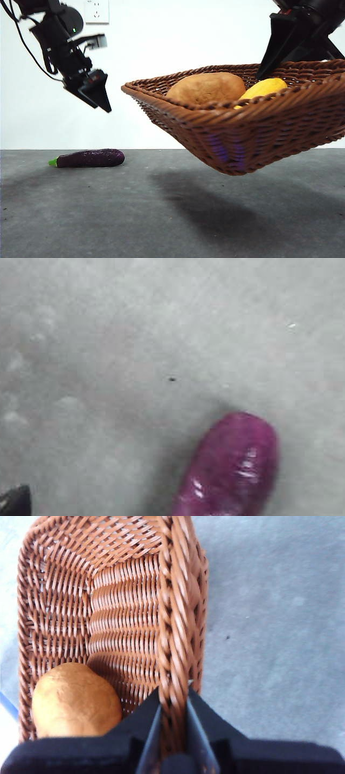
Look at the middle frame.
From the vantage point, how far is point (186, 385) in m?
0.293

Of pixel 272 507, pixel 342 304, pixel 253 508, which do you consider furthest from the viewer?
pixel 342 304

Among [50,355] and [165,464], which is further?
[50,355]

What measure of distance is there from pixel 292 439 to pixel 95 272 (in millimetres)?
152

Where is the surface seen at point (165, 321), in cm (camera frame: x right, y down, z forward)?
(-0.4, -3.7, 30.6)

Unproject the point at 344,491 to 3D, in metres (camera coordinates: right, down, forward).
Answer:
(0.085, 0.052, 0.261)

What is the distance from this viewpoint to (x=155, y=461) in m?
0.284

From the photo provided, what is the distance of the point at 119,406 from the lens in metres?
0.297

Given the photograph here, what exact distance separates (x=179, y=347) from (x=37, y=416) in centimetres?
8.8

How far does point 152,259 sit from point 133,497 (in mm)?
138

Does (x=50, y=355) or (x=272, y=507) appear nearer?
(x=272, y=507)

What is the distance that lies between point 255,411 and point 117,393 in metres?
0.077

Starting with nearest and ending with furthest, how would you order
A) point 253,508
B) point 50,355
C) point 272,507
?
point 253,508, point 272,507, point 50,355

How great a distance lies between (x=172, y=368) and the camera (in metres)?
0.297

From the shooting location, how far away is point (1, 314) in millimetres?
329

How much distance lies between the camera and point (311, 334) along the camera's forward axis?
0.940ft

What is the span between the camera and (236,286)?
0.303 m

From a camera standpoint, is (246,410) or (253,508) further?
(246,410)

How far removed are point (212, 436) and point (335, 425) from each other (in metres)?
0.067

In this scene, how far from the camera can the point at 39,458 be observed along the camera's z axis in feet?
0.976

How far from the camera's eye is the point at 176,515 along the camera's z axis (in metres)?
0.241

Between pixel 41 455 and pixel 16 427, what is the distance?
2.2 cm

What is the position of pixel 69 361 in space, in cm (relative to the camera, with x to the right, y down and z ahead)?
(-5.9, -1.5, 31.1)
